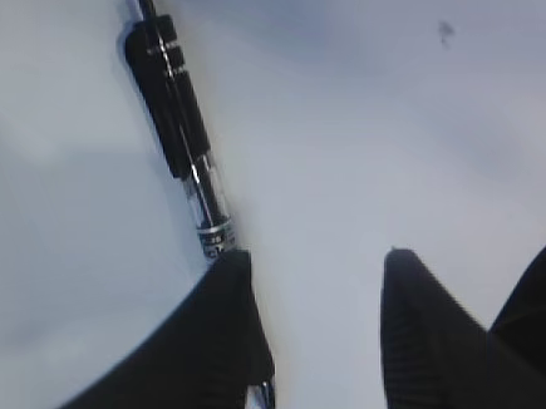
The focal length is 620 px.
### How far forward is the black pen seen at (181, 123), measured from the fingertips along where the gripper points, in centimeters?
I'd say 7.2 cm.

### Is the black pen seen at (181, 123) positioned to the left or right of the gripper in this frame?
Left, as far as I can tell.

